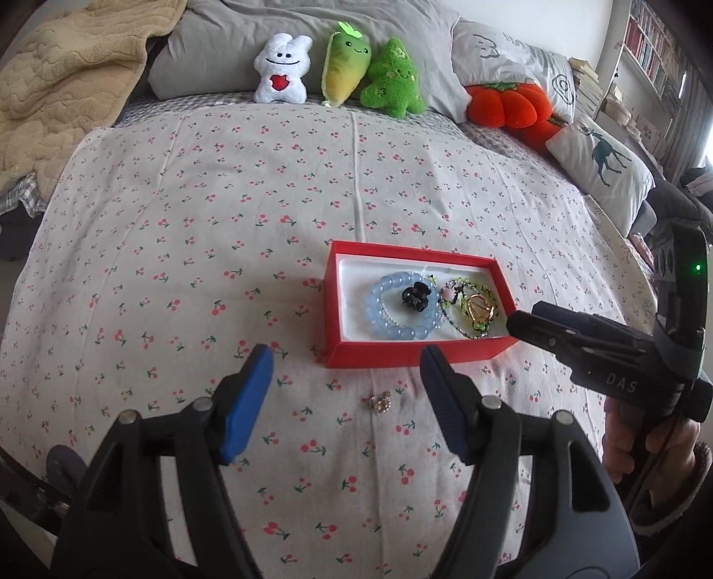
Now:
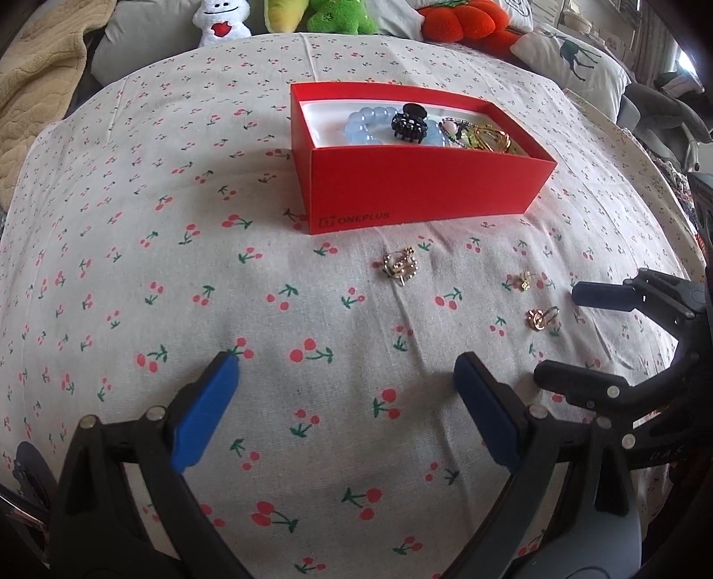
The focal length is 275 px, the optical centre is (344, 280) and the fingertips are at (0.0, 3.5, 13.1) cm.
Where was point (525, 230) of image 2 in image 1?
[483, 378]
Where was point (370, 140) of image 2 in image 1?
[382, 311]
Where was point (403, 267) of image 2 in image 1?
[381, 405]
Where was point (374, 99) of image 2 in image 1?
[397, 258]
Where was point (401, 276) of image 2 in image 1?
[377, 410]
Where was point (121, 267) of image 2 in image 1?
[185, 358]
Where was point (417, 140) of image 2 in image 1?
[418, 310]
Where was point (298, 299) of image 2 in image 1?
[311, 416]
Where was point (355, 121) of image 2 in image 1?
[374, 293]
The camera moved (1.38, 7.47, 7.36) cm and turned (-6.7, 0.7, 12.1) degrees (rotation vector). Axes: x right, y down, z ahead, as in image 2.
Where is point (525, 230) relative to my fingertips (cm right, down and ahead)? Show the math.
Match in image 1: (483, 378)
Lens distortion: too large to triangulate
Depth by eye: about 17.0 cm
Right of the camera: about 13.4 cm
Down from the camera: about -3.7 cm
Offset = (right, down, depth) - fingertips = (13.4, -3.7, 17.0) - (0.0, 3.5, 13.1) = (13.4, -7.2, 3.9) cm
Between the fingers? no
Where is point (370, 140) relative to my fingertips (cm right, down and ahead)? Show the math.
Match in image 1: (382, 311)
Lens distortion: too large to triangulate
Depth by eye: about 14.2 cm
Right of the camera: about 1.5 cm
Down from the camera: about -8.0 cm
Offset = (right, down, depth) - fingertips = (1.5, -8.0, 14.2) - (0.0, 3.5, 13.1) = (1.5, -11.5, 1.1) cm
Between the fingers? no
